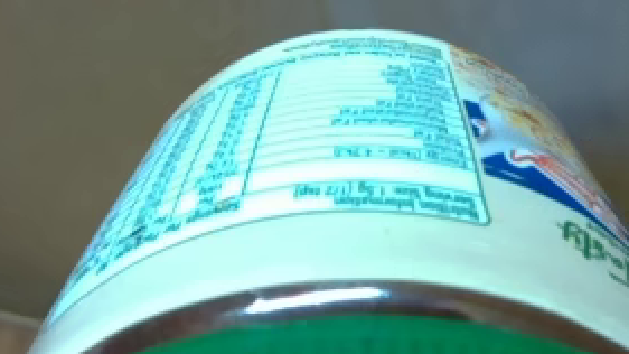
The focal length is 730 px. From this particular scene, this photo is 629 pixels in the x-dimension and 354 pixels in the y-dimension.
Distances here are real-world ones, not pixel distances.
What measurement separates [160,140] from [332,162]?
0.122ft

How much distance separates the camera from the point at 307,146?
0.268 ft

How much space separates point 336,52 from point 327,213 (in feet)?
0.123

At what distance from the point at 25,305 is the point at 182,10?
10.37 inches

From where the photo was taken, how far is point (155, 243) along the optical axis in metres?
0.076

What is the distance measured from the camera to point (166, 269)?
7.1cm

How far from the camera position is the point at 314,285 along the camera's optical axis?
63 millimetres

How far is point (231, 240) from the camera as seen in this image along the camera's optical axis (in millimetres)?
71

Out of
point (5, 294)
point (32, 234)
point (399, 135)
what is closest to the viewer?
point (399, 135)

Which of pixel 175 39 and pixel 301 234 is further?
pixel 175 39

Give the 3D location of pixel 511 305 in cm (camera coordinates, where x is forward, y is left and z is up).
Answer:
(6.2, -1.7, -1.1)

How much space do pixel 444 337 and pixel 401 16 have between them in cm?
14.8

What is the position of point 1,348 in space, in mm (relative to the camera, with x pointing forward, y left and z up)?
(412, 167, -91)

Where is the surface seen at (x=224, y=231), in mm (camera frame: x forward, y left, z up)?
(72, 8, -5)

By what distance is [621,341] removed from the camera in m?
0.064

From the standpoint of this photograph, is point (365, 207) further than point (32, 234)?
No

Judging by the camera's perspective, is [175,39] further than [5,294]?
No

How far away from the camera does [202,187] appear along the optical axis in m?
0.082

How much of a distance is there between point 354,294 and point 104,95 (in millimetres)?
220

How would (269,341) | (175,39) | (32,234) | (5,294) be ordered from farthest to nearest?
1. (5,294)
2. (32,234)
3. (175,39)
4. (269,341)

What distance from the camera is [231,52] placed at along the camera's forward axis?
0.227 m

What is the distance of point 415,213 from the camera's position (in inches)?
2.78
